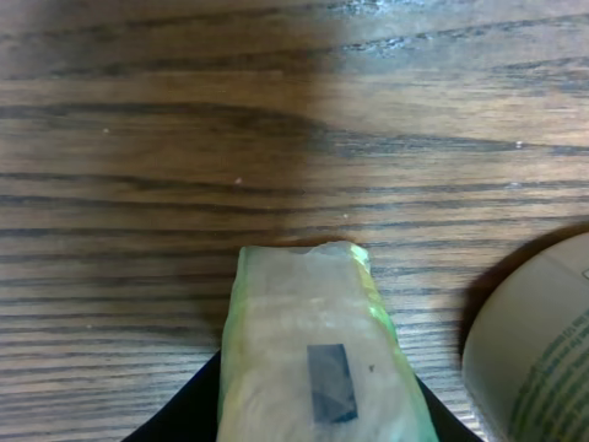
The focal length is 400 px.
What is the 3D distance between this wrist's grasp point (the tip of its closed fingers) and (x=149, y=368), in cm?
3.8

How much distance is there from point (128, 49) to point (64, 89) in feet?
0.04

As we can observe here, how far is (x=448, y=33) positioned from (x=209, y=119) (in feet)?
0.15

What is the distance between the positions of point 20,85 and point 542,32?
0.10m

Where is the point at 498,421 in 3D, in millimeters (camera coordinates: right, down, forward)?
(42, 41, 79)

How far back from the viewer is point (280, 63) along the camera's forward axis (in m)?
0.07

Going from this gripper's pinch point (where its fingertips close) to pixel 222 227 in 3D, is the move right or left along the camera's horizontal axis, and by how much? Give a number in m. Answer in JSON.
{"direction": "left", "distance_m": 0.017}

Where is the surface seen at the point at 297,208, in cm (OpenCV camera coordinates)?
(0.1, -0.3, 8.3)

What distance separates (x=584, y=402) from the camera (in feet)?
0.21

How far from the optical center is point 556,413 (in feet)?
0.22

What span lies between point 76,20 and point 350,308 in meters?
0.07

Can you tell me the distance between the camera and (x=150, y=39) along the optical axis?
6.9cm

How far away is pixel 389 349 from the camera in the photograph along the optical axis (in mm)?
69

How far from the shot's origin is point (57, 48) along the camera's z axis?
0.07 m

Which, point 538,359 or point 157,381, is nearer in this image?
point 538,359

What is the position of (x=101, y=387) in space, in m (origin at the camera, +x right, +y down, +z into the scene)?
(-0.047, 0.041, 0.099)

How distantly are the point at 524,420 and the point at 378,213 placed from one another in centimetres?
4.8

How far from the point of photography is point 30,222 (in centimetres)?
8.1

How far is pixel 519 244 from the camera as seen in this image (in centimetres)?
9.0

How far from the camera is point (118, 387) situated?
99 millimetres

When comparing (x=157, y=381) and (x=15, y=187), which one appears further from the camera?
(x=157, y=381)

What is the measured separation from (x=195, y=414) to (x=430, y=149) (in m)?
0.06

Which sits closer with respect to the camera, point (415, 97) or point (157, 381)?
point (415, 97)

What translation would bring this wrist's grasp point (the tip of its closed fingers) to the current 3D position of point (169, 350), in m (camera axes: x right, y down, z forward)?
(-0.032, -0.003, 0.000)
